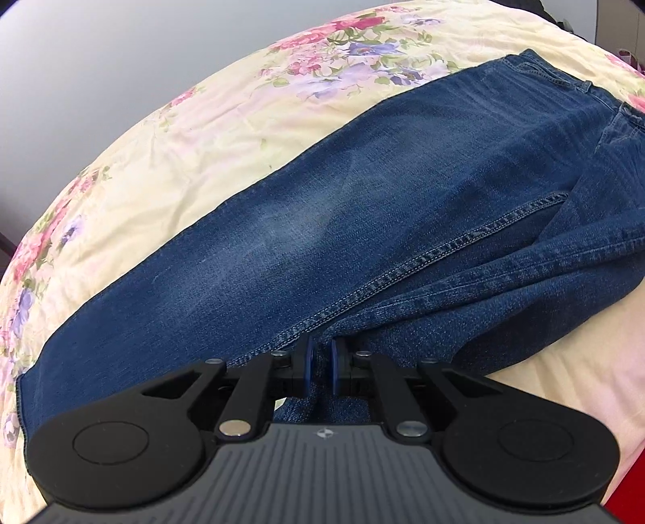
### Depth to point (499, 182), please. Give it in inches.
8.4

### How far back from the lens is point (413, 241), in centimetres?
20.9

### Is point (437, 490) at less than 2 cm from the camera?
No.

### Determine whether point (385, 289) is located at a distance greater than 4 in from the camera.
Yes.

